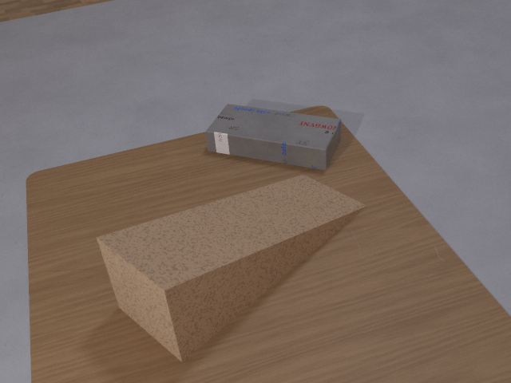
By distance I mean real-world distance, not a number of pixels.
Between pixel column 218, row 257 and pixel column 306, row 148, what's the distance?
15 cm
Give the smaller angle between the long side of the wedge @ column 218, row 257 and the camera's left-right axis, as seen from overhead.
46 deg
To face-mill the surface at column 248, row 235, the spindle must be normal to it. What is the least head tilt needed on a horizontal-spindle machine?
71 deg
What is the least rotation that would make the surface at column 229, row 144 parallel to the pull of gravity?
0 deg
